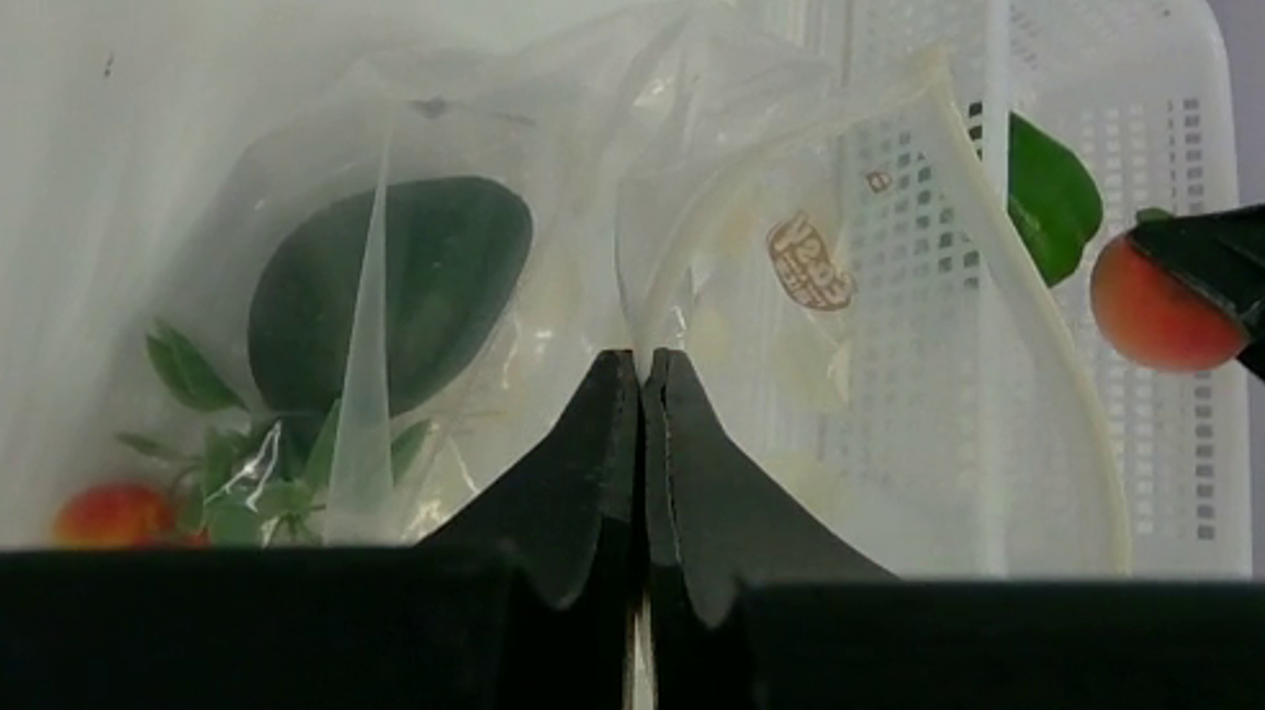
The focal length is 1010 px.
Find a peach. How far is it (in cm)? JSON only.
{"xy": [1155, 322], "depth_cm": 44.0}
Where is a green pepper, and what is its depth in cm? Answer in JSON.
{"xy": [1052, 201], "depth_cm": 46.1}
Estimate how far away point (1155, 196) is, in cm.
57.2
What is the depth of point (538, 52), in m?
0.366
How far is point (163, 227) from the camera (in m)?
0.270
